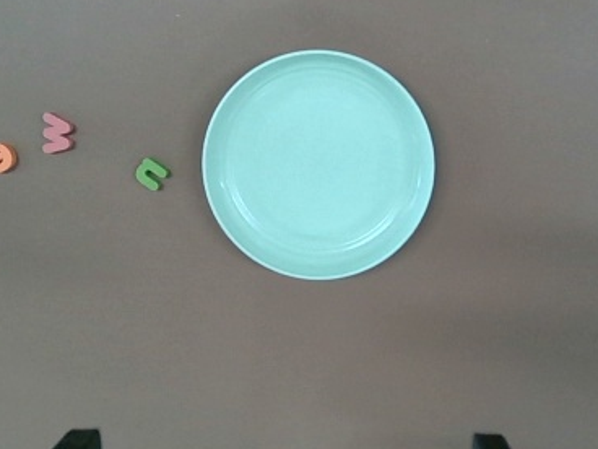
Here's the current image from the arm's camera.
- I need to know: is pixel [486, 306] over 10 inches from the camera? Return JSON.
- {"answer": true}
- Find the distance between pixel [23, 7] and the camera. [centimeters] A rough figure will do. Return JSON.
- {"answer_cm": 55}
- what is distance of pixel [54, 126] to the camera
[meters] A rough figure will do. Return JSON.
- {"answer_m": 0.57}
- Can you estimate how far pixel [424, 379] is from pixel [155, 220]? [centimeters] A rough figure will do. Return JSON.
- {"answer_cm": 30}
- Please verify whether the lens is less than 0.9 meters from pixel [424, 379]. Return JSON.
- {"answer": true}
